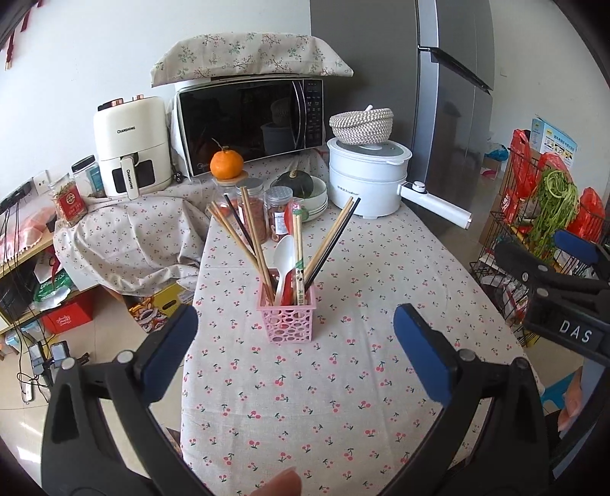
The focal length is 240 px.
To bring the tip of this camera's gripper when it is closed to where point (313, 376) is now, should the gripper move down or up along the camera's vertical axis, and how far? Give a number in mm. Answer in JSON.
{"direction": "down", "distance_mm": 164}

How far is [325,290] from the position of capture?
43.6cm

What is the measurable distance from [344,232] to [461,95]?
696 mm

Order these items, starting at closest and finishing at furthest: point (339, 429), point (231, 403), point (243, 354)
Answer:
point (339, 429)
point (231, 403)
point (243, 354)

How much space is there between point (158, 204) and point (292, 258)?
18.87 inches

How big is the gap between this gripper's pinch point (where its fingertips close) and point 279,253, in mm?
193

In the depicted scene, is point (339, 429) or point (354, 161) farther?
point (354, 161)

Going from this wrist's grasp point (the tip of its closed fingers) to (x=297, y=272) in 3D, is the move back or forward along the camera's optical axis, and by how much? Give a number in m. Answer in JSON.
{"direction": "forward", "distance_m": 0.170}

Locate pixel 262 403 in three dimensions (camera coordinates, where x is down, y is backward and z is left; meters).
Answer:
(0.226, -0.266, 0.045)

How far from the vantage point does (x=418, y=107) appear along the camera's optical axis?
0.568 m

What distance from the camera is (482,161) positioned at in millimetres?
1005

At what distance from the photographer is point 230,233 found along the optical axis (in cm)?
30.1

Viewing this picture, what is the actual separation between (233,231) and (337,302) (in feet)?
0.756

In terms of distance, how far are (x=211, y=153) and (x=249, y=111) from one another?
0.157m

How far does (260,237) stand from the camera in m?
0.536

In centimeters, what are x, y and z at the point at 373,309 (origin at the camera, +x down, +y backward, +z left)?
(12.5, -39.3, -14.2)

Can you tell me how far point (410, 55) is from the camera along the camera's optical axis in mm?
487

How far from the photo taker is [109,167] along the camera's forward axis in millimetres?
486

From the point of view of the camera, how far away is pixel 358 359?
316 mm

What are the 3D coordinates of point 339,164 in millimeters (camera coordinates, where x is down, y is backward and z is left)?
(-192, -568, -114)

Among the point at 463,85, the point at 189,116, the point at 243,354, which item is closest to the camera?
the point at 243,354

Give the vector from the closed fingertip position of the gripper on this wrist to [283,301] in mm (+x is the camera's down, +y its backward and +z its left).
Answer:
(53, -195, 15)

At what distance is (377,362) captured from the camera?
30.9 centimetres

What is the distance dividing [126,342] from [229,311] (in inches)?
23.02

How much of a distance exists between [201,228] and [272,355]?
1.601 ft

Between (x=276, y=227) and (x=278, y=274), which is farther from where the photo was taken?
(x=276, y=227)

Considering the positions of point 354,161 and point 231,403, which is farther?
point 354,161
